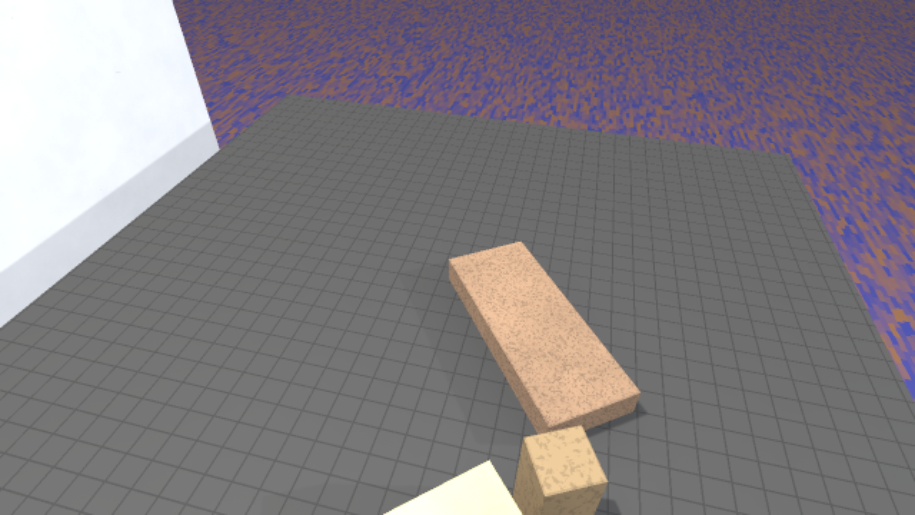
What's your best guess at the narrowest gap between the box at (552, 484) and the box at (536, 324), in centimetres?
3 centimeters
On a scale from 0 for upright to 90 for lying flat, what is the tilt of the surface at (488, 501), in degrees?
90 degrees
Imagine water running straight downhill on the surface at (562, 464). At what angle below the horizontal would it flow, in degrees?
0 degrees
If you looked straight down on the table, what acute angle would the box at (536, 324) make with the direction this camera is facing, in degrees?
23 degrees
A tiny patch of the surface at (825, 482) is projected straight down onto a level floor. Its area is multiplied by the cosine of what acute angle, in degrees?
0 degrees
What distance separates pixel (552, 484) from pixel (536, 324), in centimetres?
14 centimeters
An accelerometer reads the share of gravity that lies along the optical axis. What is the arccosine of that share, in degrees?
50 degrees
